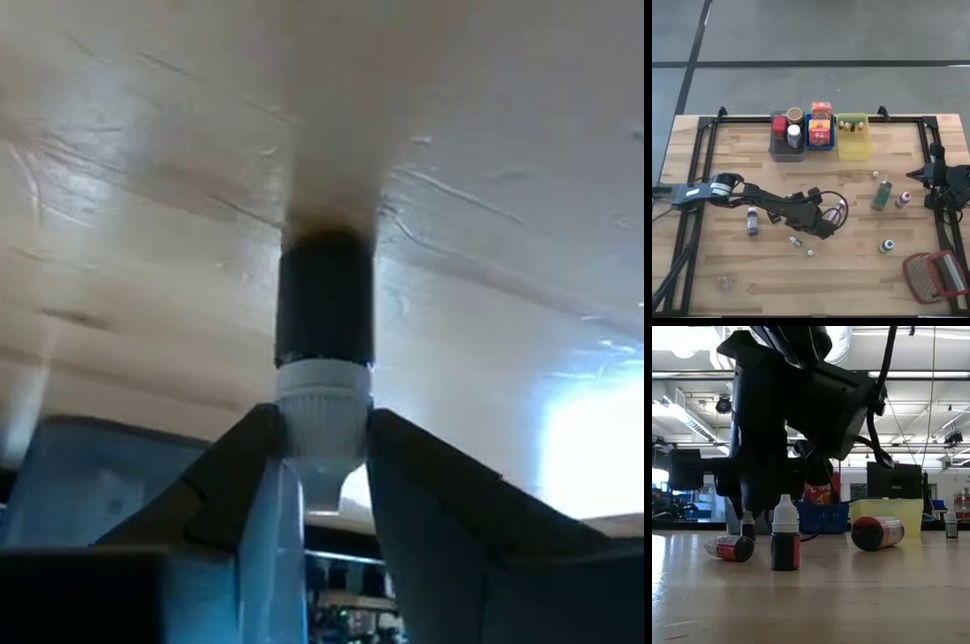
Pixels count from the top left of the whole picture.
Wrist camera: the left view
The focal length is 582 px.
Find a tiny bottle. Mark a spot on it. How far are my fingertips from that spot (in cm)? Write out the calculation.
Where the fingertips would meet: at (325, 428), depth ~ 11.0 cm
Tiny bottle: at (324, 311), depth ~ 10.2 cm
Forward = object depth - fingertip depth = 10.2 - 11.0 = -0.8 cm
Right of the fingertips ~ -0.1 cm
Down from the fingertips ~ -2.2 cm
Distance = sqrt(forward**2 + right**2 + down**2) = sqrt((-0.8)**2 + (-0.1)**2 + (-2.2)**2) = 2.3 cm
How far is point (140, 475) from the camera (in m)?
0.232
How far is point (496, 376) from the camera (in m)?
0.148
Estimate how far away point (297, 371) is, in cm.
10.0
